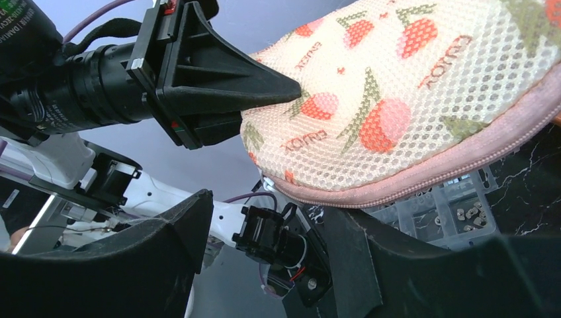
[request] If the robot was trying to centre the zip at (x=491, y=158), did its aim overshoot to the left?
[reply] yes
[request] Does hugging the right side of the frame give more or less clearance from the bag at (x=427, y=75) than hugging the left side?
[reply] less
